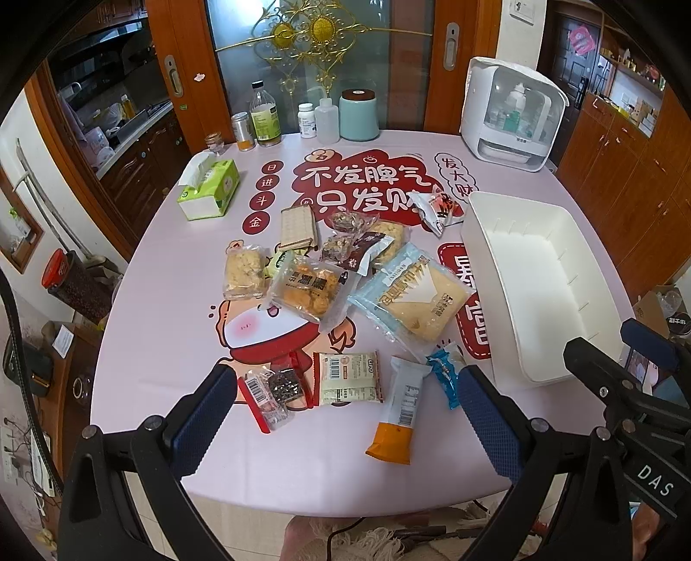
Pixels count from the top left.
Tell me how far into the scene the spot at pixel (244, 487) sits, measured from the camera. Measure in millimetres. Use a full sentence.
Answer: The spot at pixel (244, 487) has a depth from the camera of 248 mm.
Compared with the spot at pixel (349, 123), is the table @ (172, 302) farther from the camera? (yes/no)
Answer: no
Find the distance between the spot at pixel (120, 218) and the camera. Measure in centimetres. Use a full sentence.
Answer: Measured from the camera, the spot at pixel (120, 218) is 95.6 cm away.
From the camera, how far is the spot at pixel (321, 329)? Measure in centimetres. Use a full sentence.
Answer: From where the picture was taken, the spot at pixel (321, 329) is about 33.2 cm away.
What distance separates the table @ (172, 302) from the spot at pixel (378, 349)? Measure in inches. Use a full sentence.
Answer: Between the table @ (172, 302) and the spot at pixel (378, 349), the distance is 13.8 in.
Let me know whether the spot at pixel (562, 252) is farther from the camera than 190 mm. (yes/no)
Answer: yes
